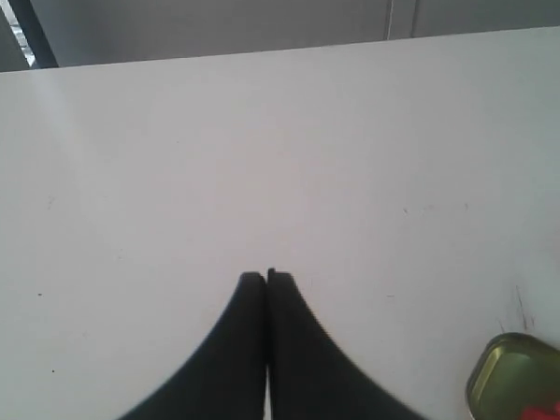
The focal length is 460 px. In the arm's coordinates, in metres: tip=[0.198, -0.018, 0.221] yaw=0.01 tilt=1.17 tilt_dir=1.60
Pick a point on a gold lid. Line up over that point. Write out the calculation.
Gold lid: pixel (506, 376)
Going straight down, the gripper lands: below the image
Error right in the image ≈ 0.157 m
Error up in the image ≈ 0.074 m
Image right, in the arm's axes = (cos(yaw), sin(yaw)) = (cos(0.01), sin(0.01)) = (1.000, 0.010)
Image up, in the arm's axes = (-sin(yaw), cos(yaw)) = (-0.010, 1.000)
Move = error right * image right + error up * image up = 0.157 * (1.000, 0.010) + 0.074 * (-0.010, 1.000) = (0.156, 0.076) m
Target = tip + move = (0.198, -0.018) + (0.156, 0.076) = (0.354, 0.058) m
Length of the move = sqrt(0.156^2 + 0.076^2) = 0.174 m
Lined up already (within 0.02 m)? 0.174 >= 0.02, so no
